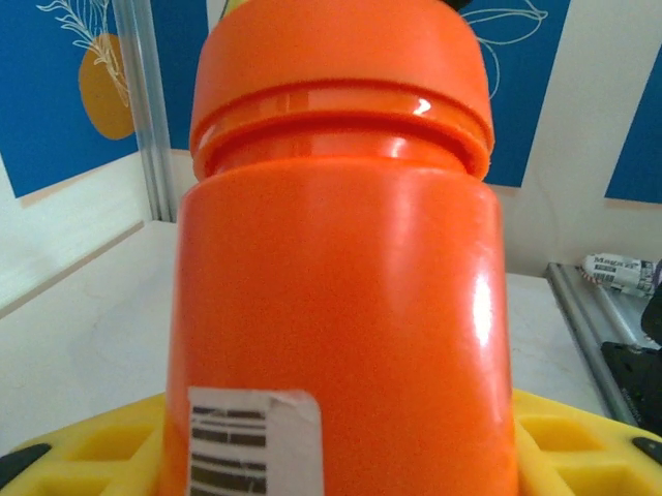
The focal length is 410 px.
For the spot at pixel (118,161) and the spot at pixel (412,388), how much farther from the camera is the first?
~0.651 metres
For the spot at pixel (23,254) and the spot at pixel (59,432), how much farther from the camera is the first?
~0.486 metres
For the spot at pixel (645,162) and the spot at pixel (351,293), how much farther from the camera is the first?
~0.546 metres
How far is the spot at pixel (91,441) from where the picture was taken?
~0.063 metres
The spot at pixel (412,388) is how far from the spot at pixel (23,254)?
~0.661 metres
How much is the distance from the spot at pixel (91,441) to the spot at pixel (59,432)?
~0.005 metres
